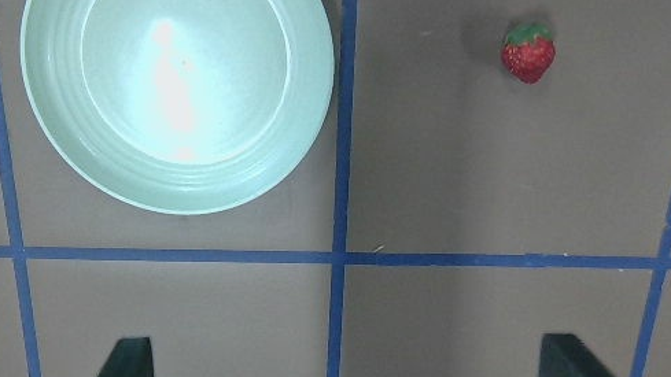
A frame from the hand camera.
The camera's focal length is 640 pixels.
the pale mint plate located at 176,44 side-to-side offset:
Left 10 cm.
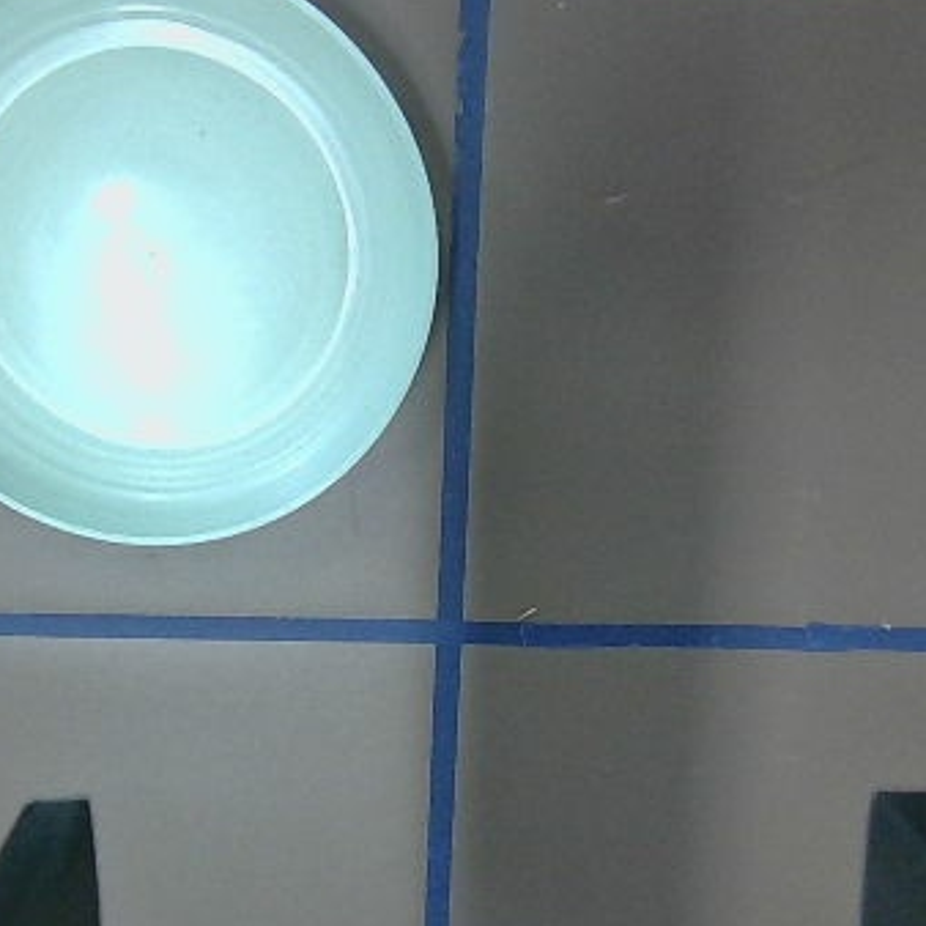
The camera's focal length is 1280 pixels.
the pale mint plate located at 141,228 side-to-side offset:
Left 10 cm.
